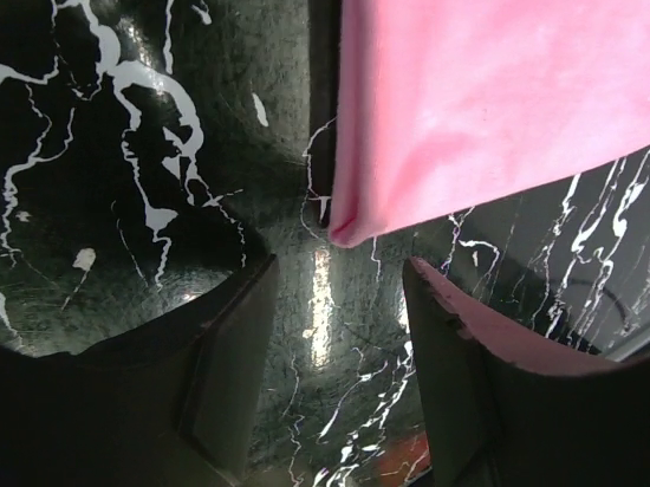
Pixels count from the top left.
**Tell me which way, left or right, the TCP should go for the pink cloth at pixel <518, 54>.**
right

**would 3.3 cm of forward travel leave the gripper short of the pink cloth at pixel <518, 54>
(yes/no)**
yes

